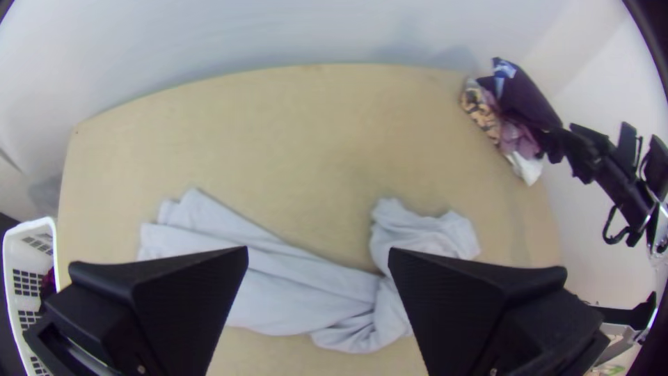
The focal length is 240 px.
Work out whether the surface at x=361, y=307 or the surface at x=292, y=40 is the more distant one. The surface at x=292, y=40.
What distance is the surface at x=329, y=222 from the camera at? Approximately 0.351 metres.
Tell me whether the surface at x=374, y=321 is closer to the camera than the surface at x=311, y=38. Yes.
Assess if the surface at x=298, y=99 is at a larger distance from the camera than the surface at x=291, y=356. Yes.
For the log: distance between the surface at x=374, y=321 and the surface at x=291, y=356? Approximately 0.130 metres.
Measure the surface at x=361, y=307 to the surface at x=329, y=222, straight line. Approximately 0.135 metres.
What is the distance between the surface at x=311, y=38 and the surface at x=292, y=40, measured point to point? Approximately 0.040 metres.
